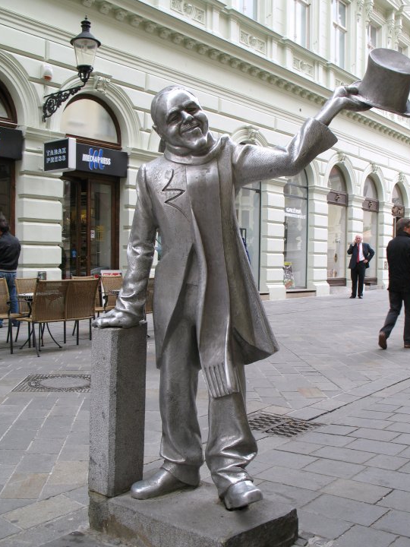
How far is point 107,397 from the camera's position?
281 cm

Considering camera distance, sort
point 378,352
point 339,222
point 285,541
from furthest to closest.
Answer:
point 339,222 → point 378,352 → point 285,541

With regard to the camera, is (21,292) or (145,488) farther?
(21,292)

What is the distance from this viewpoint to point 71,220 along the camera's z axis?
12864mm

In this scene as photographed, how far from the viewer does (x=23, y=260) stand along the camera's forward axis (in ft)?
37.0

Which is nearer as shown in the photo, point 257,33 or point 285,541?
point 285,541

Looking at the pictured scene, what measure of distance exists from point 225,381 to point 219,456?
335 mm

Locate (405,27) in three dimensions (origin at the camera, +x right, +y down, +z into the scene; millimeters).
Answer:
(8257, -10098, 25613)

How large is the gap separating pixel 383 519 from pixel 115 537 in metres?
1.28

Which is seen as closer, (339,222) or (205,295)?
(205,295)

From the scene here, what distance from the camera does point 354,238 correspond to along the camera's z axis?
20.2 meters

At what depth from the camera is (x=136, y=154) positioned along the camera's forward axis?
1320 cm

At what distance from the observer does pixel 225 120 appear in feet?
51.8

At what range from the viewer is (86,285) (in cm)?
835

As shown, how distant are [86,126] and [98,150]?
60 cm

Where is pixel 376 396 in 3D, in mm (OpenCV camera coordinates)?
(1612, 1150, 5807)

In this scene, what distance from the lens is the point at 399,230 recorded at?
8.99m

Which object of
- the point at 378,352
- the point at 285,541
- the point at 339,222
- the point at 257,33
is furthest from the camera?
the point at 339,222

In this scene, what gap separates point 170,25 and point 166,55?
0.64 meters

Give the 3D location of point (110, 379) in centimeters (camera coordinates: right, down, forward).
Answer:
(-42, 48, 279)

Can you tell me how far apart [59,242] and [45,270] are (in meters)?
0.69

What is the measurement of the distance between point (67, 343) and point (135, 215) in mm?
6297

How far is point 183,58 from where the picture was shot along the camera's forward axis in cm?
1443
